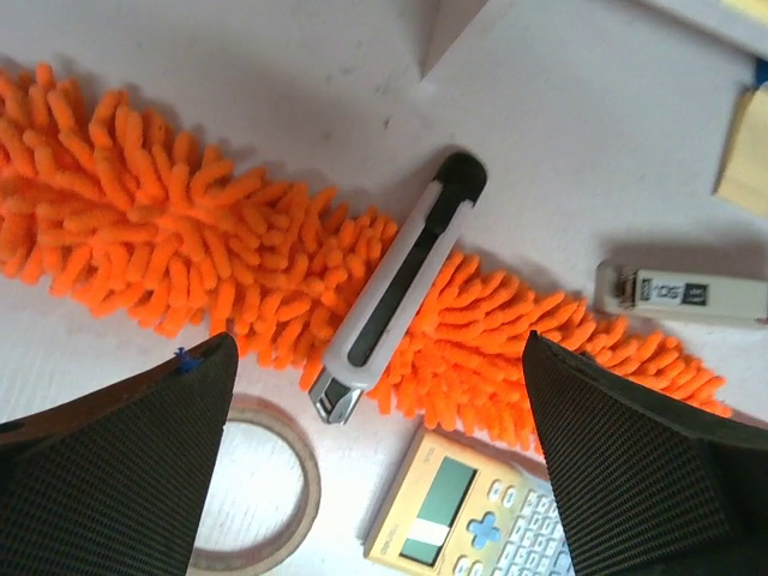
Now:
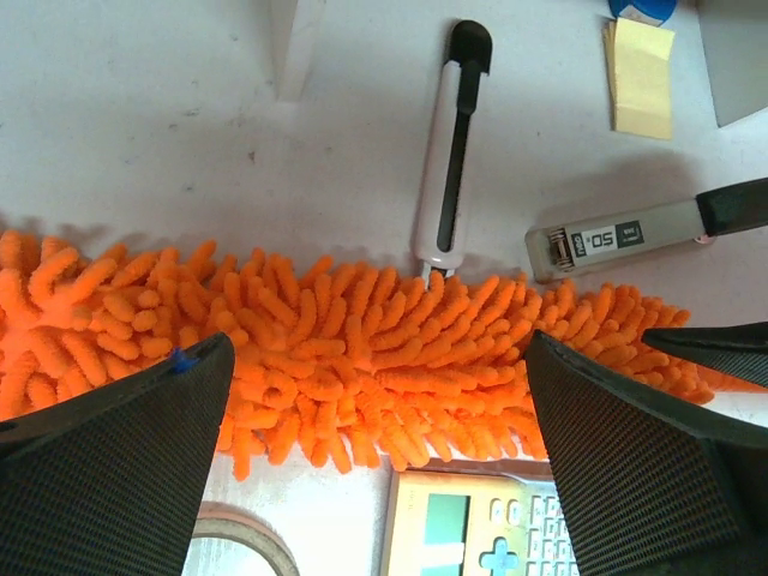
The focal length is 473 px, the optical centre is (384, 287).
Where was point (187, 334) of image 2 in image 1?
[301, 259]
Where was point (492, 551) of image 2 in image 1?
[481, 521]
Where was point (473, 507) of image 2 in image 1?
[477, 479]
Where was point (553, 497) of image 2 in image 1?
[547, 495]
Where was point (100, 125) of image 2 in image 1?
[271, 60]
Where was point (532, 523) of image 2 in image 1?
[521, 511]
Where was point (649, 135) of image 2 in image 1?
[748, 208]
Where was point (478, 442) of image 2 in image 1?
[503, 425]
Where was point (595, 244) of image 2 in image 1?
[661, 293]
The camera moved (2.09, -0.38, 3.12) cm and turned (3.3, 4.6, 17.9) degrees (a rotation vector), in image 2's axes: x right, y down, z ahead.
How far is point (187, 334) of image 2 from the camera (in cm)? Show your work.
In image 1: (301, 259)
Lens distortion: small
Without the rotation = (301, 259) rotated by (-3.3, -4.6, -17.9) degrees = (261, 319)
Disparity in x = 261 − 187 = 74 px
Pixels from centre = 261 − 384 = -123 px
Depth = (focal length × move right − pixels from centre × move ahead) / disparity = (473 × 2.09 − (-123) × 3.12) / 74 = (988.57 − (-383.76)) / 74 = 1372.33 / 74 = 18.5 cm
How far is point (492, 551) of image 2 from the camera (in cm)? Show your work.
In image 1: (481, 521)
Lens distortion: small
Without the rotation = (481, 521) rotated by (-3.3, -4.6, -17.9) degrees = (516, 514)
Disparity in y = 514 − 551 = -37 px
Pixels from centre = 514 − 287 = 227 px
Depth = (focal length × move down − pixels from centre × move ahead) / disparity = (473 × (-0.38) − 227 × 3.12) / (-37) = (-179.74 − 708.24) / (-37) = -887.98 / (-37) = 24.0 cm
